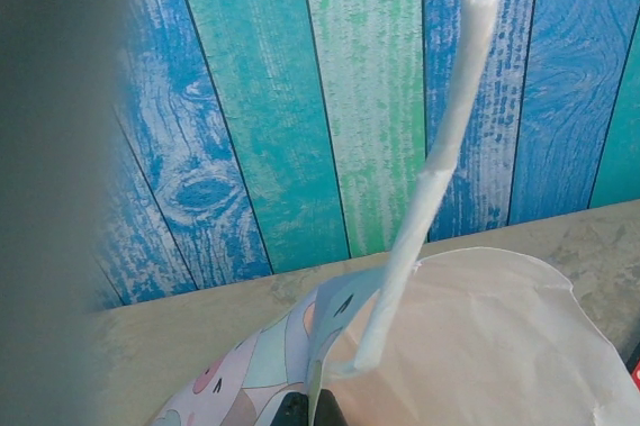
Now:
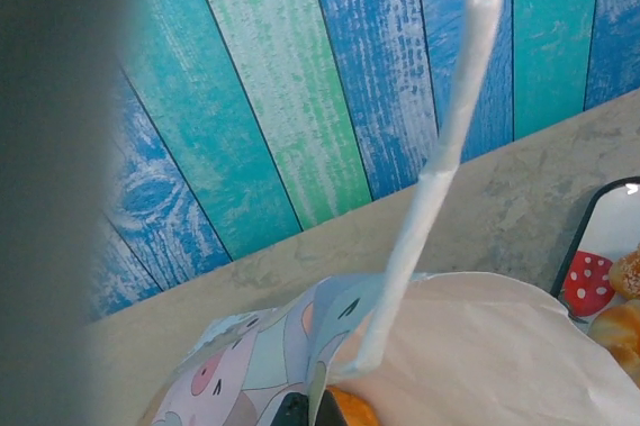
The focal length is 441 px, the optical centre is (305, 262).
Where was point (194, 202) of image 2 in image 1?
[248, 209]
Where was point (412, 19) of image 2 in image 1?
[514, 66]
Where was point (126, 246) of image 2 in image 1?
[171, 238]
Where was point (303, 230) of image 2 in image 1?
[351, 257]
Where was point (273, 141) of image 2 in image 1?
[342, 163]
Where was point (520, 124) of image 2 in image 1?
[599, 192]
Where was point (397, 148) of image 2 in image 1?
[466, 193]
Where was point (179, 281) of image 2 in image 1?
[216, 282]
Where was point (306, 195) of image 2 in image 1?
[362, 222]
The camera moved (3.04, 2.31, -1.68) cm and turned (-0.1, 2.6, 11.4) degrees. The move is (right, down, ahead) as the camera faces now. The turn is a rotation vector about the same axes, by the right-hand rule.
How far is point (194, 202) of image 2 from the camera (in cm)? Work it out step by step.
In image 1: (248, 209)
Lens distortion: small
Corrected for the turn = (248, 209) rotated by (0.1, -2.6, -11.4) degrees = (218, 222)
Disparity in x = 218 - 194 = 24 px
Pixels from centre = 218 - 305 = -87 px
Depth = (focal length * move right - pixels from centre * move ahead) / disparity = (441 * 3.04 - (-87) * (-1.68)) / 24 = (1340.64 - 146.16) / 24 = 1194.48 / 24 = 49.8 cm
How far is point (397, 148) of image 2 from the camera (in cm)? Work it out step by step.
In image 1: (466, 193)
Lens distortion: small
Corrected for the turn = (466, 193) rotated by (0.1, -2.6, -11.4) degrees = (427, 165)
Disparity in x = 427 - 397 = 30 px
Pixels from centre = 427 - 305 = 122 px
Depth = (focal length * move right - pixels from centre * move ahead) / disparity = (441 * 3.04 - 122 * (-1.68)) / 30 = (1340.64 - (-204.96)) / 30 = 1545.6 / 30 = 51.5 cm
